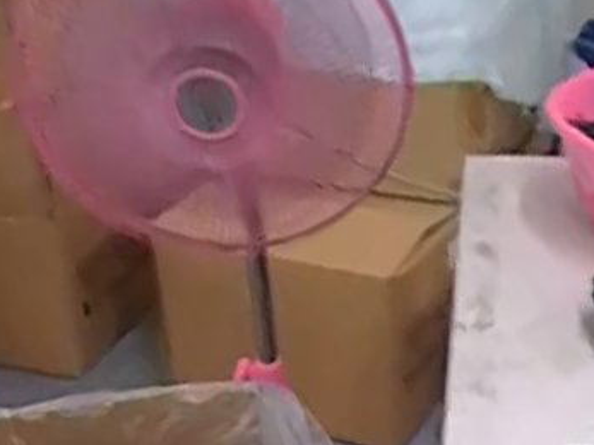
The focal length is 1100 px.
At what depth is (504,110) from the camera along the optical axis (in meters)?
1.696

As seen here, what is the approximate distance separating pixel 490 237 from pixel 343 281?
0.771 metres

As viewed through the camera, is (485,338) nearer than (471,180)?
Yes

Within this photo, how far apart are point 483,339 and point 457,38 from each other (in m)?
1.099

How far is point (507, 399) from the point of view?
52.0cm

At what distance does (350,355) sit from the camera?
4.851 feet

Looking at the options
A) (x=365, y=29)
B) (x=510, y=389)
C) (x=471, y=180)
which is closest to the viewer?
(x=510, y=389)

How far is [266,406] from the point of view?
3.325ft

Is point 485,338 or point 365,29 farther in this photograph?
point 365,29

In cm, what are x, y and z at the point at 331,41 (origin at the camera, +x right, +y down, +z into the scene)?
(3.2, -16.4, 101.9)

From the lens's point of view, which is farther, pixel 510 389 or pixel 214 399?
pixel 214 399

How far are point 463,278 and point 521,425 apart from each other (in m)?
0.148

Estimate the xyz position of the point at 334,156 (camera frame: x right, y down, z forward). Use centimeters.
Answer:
(3.6, -6.1, 103.9)

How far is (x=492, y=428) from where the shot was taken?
503mm

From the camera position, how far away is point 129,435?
3.380 feet

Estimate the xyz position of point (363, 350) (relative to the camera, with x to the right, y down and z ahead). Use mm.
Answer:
(90, 172, 1481)

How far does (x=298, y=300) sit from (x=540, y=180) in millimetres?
715

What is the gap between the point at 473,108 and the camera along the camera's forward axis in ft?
5.237

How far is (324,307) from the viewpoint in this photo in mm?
1456

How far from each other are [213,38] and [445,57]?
2.397 feet

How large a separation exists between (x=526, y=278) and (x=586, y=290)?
0.042 metres

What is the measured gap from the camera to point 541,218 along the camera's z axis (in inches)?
27.30

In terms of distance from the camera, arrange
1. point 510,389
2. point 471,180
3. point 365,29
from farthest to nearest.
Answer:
point 365,29
point 471,180
point 510,389
